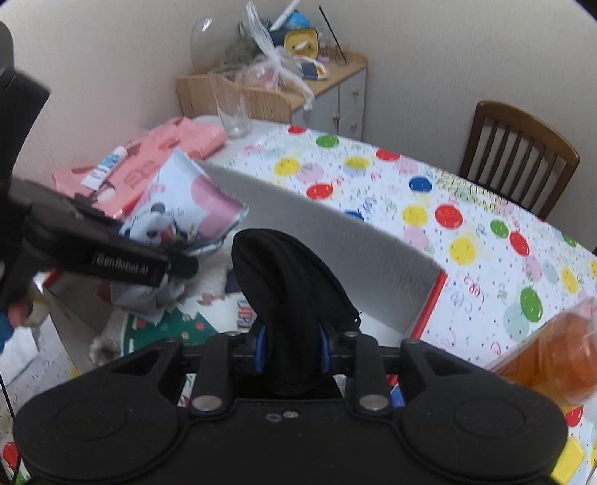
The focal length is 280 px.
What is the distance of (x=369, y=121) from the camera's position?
106.3 centimetres

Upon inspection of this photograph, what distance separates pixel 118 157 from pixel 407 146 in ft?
3.336

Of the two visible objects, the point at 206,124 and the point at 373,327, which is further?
the point at 206,124

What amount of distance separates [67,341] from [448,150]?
120.1cm

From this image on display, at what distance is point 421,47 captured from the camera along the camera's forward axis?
29.27 inches

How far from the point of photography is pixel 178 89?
0.616 meters

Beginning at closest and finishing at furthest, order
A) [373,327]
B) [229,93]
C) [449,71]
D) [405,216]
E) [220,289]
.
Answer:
1. [220,289]
2. [373,327]
3. [405,216]
4. [229,93]
5. [449,71]

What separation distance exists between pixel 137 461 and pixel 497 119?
1.110m

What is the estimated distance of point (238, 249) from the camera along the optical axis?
15.6cm

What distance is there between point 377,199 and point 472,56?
797 millimetres

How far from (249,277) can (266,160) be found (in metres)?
0.346

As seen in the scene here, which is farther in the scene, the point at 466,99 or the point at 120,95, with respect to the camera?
the point at 466,99

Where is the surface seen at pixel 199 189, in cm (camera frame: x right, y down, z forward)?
(-7.0, -3.8, 19.1)

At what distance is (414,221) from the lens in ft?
1.168

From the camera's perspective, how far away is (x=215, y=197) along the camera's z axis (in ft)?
0.636

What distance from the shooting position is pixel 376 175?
1.395 ft

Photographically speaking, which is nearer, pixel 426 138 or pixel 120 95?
pixel 120 95

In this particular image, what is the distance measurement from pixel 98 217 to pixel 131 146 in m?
0.452

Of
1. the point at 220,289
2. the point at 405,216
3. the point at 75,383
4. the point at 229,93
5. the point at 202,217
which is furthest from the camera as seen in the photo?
the point at 229,93

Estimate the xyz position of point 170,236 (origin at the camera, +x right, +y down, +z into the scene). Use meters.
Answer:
(-0.090, -0.005, 0.187)

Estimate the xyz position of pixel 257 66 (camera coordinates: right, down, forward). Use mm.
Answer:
(-93, -416, 572)

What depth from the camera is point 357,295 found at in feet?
0.848

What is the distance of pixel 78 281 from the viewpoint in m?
0.211
